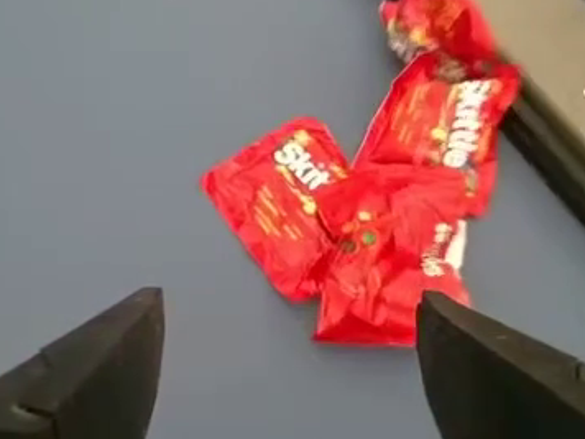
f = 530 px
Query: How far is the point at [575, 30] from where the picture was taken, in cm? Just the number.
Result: 141.2
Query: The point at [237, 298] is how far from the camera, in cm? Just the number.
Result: 25.6
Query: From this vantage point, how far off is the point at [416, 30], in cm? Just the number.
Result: 28.4
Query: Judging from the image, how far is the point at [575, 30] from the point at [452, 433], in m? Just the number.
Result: 1.577
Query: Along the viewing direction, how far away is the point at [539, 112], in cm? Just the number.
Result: 28.8
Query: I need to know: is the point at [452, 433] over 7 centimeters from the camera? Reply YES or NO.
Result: YES
